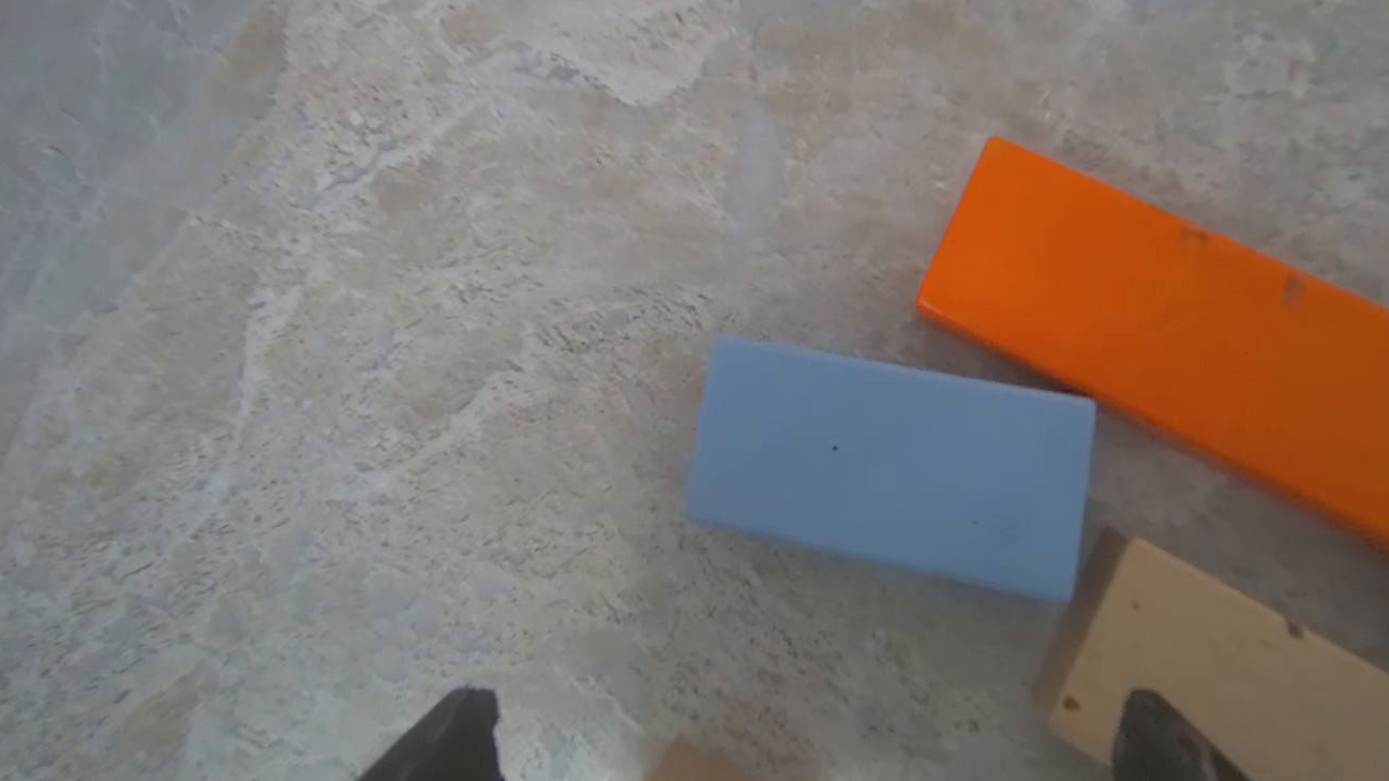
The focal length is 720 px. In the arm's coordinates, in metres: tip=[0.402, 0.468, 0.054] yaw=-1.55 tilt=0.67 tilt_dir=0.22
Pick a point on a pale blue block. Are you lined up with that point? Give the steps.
Pale blue block: at (917, 469)
Going straight down, the gripper lands at: (829, 656)
Gap right in the picture ≈ 0.016 m
Gap up in the picture ≈ 0.030 m
Picture right, in the arm's axes = (cos(yaw), sin(yaw)) = (cos(-1.55), sin(-1.55)) = (0.021, -1.000)
Picture up, in the arm's axes = (-sin(yaw), cos(yaw)) = (1.000, 0.021)
Move = gap right × picture right + gap up × picture up = 0.016 × (0.021, -1.000) + 0.030 × (1.000, 0.021) = (0.030, -0.015) m
New position = tip + move = (0.402, 0.468) + (0.030, -0.015) = (0.432, 0.453) m
Distance to move = √(0.030² + (-0.015)²) = 0.034 m
Lined up (within 0.02 m)? 0.034 ≥ 0.02, so no
